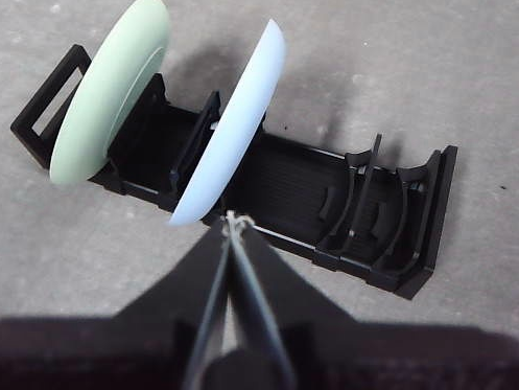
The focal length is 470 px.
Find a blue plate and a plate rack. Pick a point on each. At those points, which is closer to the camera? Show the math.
Blue plate: pixel (233, 123), depth ≈ 30.9 cm
Plate rack: pixel (311, 191), depth ≈ 47.2 cm
Depths: 30.9 < 47.2
Closer: blue plate
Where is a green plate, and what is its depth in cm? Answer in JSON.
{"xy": [111, 102], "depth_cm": 37.2}
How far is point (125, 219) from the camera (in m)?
0.481
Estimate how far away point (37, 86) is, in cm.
58.5
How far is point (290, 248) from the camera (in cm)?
44.1
